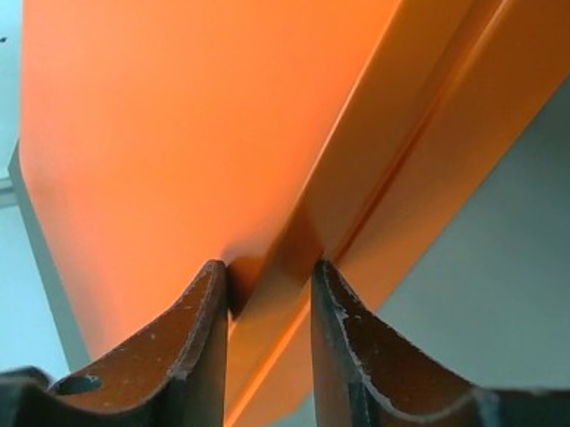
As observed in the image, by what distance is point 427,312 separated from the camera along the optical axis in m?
0.20

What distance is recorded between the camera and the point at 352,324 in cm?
10.0

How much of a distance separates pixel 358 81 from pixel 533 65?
4.5 cm

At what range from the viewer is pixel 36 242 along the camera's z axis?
0.64m

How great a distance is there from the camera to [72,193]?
0.805 feet

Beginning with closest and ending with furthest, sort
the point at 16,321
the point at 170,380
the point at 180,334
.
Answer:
the point at 170,380, the point at 180,334, the point at 16,321

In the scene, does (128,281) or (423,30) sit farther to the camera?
(128,281)

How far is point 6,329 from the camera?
0.69 m

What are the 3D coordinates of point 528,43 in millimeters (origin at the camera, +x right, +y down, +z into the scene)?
(46, -32, 106)

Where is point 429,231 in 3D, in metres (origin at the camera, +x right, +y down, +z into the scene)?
(0.042, 0.005, 0.168)

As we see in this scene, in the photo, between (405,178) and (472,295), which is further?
(472,295)

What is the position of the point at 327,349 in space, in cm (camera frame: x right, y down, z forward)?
(0.7, 2.1, 9.0)

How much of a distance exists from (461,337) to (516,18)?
11.7 cm

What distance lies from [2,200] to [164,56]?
0.65m

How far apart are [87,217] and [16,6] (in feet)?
0.78

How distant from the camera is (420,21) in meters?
0.09

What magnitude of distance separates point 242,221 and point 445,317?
9.0cm

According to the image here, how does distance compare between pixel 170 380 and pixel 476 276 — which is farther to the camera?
pixel 476 276

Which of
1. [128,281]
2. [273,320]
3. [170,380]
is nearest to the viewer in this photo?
[170,380]

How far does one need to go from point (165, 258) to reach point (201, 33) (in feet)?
0.23

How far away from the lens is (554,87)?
134 mm

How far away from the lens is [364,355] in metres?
0.09

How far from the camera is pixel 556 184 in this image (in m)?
0.15
